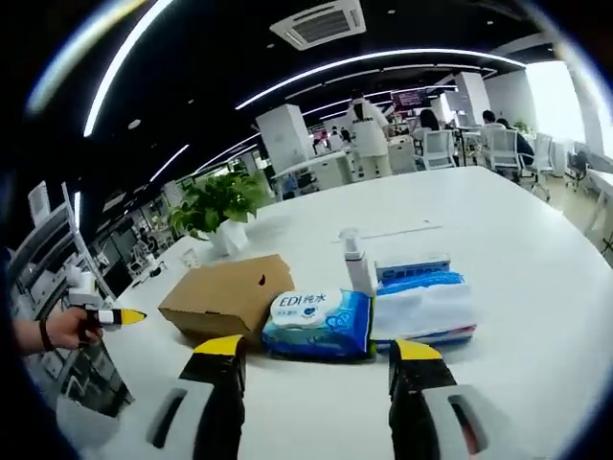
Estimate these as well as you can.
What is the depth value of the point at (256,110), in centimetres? It's about 428.4cm away.
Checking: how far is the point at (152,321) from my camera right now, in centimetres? The point at (152,321) sits about 47.6cm away.
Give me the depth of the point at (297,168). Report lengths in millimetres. It's about 3449mm away.
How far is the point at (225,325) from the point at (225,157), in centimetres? Close to 646.2cm.
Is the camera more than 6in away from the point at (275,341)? Yes
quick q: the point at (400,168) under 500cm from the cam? Yes
